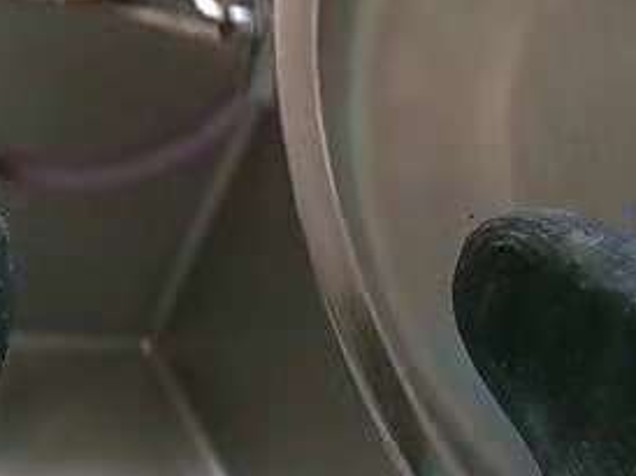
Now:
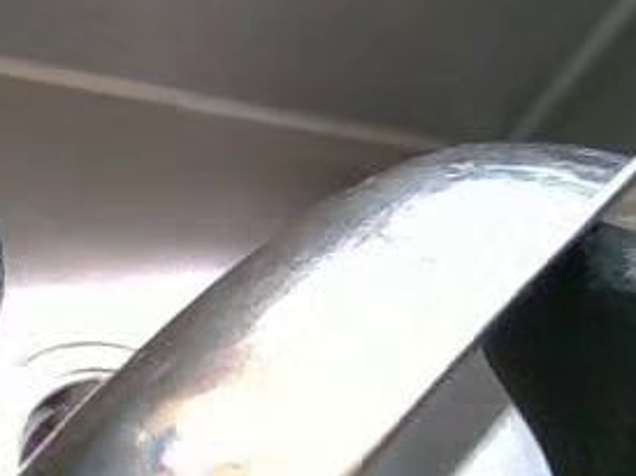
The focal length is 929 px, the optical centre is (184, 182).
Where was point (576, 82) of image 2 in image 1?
[184, 269]
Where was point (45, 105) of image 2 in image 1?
out of view
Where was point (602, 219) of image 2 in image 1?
on the gripper
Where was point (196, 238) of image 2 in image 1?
out of view
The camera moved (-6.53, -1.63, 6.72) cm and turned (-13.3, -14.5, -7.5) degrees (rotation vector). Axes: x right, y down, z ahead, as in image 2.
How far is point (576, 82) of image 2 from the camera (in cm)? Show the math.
Same point in image 1: (184, 269)
Lens distortion: small
Corrected for the turn = (184, 269) rotated by (13.3, 14.5, 7.5) degrees = (428, 66)
Shift in x = 428 − 576 = -148 px
Pixels from centre = 428 − 184 = 244 px
Depth = (focal length × move right − pixels from centre × move ahead) / shift = (929 × (-6.53) − 244 × 6.72) / (-148) = (-6066.37 − 1639.68) / (-148) = -7706.05 / (-148) = 52.1 cm
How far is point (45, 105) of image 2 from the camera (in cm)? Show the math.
Same point in image 1: out of view, so can't triangulate
Estimated depth ≈ 46.5 cm
